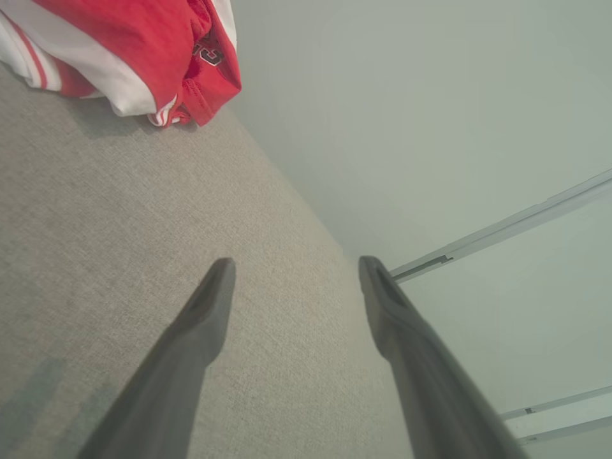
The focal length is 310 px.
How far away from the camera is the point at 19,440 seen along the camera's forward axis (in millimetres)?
115

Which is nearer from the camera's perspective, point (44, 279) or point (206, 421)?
point (44, 279)

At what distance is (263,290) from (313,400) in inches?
3.87

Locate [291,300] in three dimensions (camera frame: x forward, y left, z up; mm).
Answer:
(294, 15, -66)

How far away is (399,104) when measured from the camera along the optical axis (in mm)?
666

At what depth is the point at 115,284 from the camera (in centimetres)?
16.8

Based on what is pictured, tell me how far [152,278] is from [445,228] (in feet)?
2.648

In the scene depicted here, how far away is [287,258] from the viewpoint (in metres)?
0.326

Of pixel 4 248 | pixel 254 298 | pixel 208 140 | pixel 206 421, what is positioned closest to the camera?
pixel 4 248

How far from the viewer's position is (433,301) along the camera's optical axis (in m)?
1.008

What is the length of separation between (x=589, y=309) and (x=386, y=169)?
82.9cm

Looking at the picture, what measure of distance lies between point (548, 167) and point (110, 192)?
0.882 meters

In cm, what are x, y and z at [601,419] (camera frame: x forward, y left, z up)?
(112.8, -108.7, -70.0)

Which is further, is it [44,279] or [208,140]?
[208,140]

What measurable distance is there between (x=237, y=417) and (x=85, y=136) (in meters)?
0.200

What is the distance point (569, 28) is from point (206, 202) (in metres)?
0.747

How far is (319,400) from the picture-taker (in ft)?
0.874

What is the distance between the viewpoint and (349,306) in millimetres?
404

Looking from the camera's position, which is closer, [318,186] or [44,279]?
[44,279]

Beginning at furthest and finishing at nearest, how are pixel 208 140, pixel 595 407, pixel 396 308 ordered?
pixel 595 407 > pixel 208 140 > pixel 396 308

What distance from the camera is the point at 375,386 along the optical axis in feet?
1.194

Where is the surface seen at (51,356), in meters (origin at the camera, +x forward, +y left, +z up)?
(0.133, 0.111, -0.056)

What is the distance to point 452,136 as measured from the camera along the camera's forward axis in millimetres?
700
